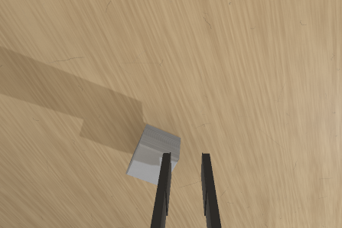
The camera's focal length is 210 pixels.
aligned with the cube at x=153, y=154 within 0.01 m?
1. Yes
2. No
2.
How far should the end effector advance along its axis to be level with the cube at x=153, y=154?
0.6 cm
